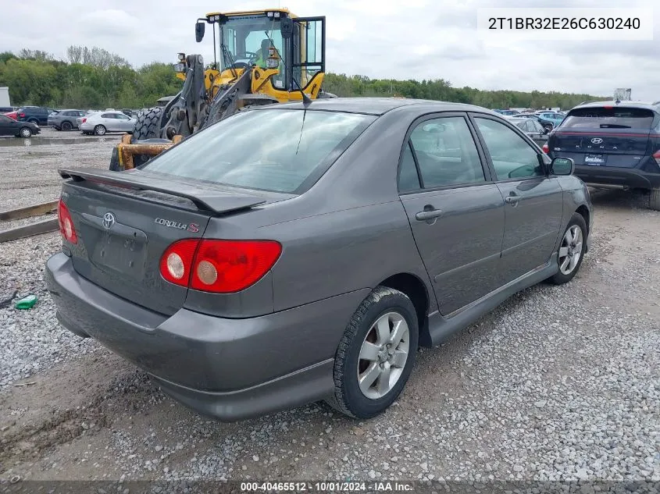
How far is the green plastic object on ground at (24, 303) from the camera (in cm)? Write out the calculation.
Endpoints: (14, 307), (37, 298)
Actual size ≈ 19.1 cm
Size in pixels = sqrt((37 - 14)^2 + (307 - 298)^2) = 25 px
Focal length ≈ 520 px
Distance from the camera = focal length * actual size / size in pixels = 520 * 19.1 / 25 = 397.3 cm
